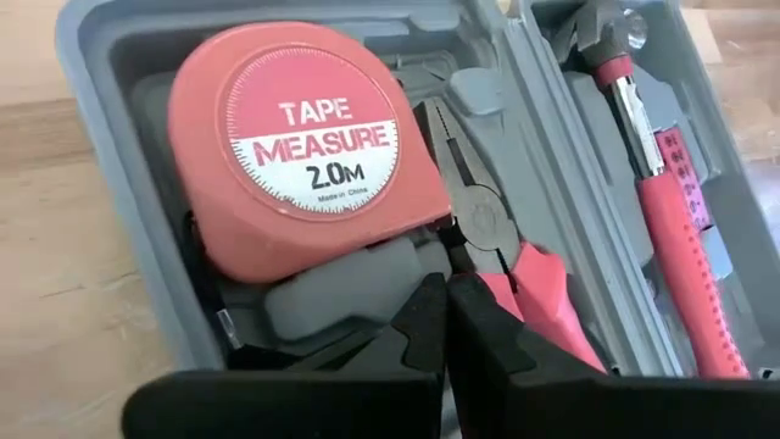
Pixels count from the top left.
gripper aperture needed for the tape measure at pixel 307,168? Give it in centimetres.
5.3 centimetres

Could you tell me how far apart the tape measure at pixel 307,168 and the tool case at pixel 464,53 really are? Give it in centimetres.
7.5 centimetres

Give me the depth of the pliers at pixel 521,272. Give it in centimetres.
11.2 centimetres

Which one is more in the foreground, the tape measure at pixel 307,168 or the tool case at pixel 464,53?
The tape measure

